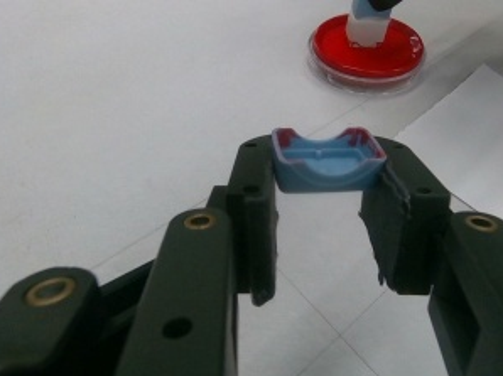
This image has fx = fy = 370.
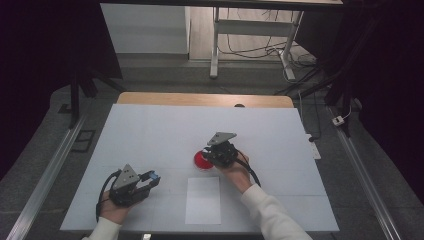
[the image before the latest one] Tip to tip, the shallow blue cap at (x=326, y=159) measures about 30 mm.
